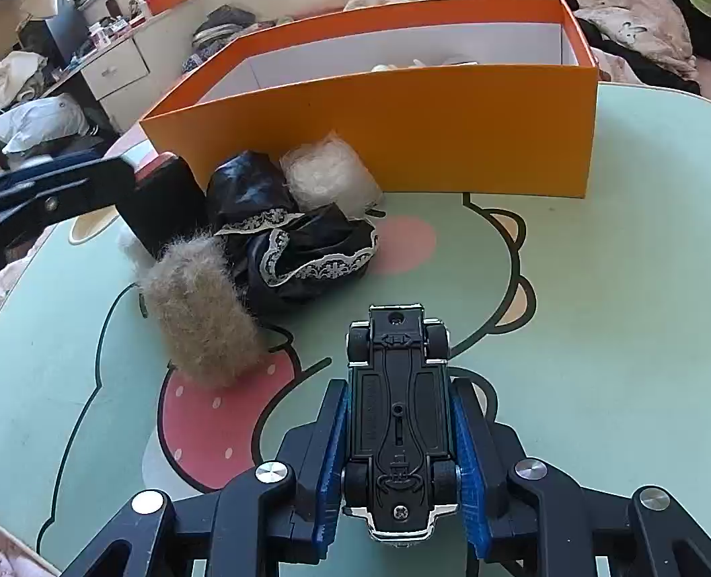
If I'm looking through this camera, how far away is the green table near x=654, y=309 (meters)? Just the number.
0.123
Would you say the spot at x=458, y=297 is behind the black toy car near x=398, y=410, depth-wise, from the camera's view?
Yes.
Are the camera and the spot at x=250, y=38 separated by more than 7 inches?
Yes.
